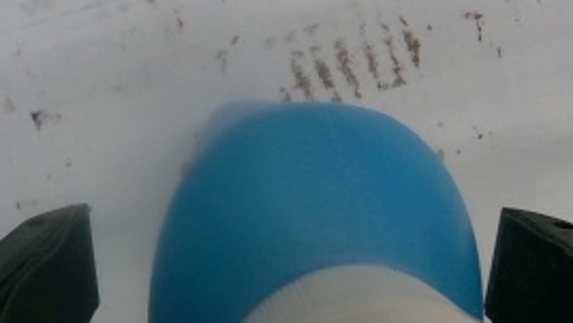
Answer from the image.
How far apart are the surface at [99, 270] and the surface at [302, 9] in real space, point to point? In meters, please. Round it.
0.16 m
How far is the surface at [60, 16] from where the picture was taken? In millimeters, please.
207 mm
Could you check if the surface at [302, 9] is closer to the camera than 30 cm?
Yes
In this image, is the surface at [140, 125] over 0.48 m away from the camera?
No
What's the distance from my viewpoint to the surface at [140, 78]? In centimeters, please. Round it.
21 cm
